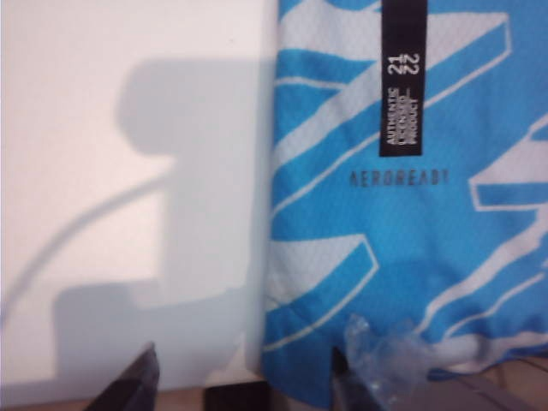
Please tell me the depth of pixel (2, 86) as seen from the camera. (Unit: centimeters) Roughly 10.8 cm from the viewpoint.
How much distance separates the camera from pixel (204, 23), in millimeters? Pixel (204, 23) sits about 116 mm away.
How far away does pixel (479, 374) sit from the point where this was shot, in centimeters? Roughly 14.3 cm from the viewpoint.
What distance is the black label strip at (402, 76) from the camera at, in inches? I'd estimate 5.1 in.
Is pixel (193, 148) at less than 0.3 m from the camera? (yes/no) yes
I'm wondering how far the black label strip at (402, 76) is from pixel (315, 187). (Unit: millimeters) About 47 mm.
